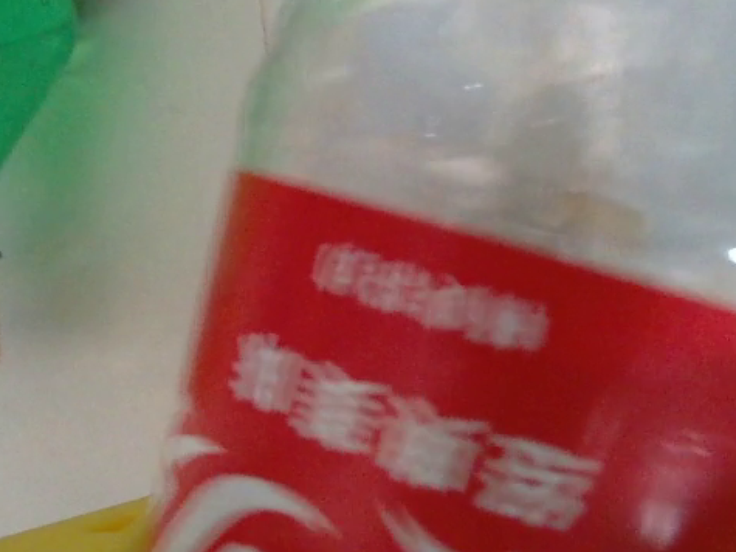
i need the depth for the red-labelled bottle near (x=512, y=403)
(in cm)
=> 5.4
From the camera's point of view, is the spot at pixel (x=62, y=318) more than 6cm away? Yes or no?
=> yes
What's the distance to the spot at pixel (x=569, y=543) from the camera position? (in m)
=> 0.052
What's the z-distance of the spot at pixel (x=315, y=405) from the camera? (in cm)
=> 5.7
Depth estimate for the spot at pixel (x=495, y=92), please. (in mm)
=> 96
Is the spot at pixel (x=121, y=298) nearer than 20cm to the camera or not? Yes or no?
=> yes
